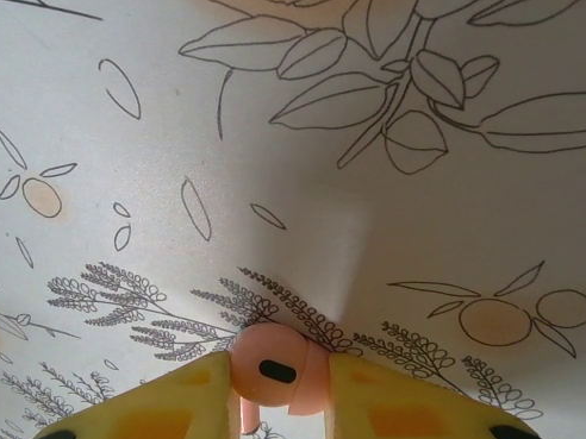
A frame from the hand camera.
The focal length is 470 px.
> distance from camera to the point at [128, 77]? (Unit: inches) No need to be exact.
3 in.
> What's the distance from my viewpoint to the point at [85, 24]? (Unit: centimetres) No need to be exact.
7 cm.
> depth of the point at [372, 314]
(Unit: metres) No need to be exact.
0.09 m.
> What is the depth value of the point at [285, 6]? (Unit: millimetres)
62 mm.
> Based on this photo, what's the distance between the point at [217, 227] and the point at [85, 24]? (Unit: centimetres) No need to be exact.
4 cm.
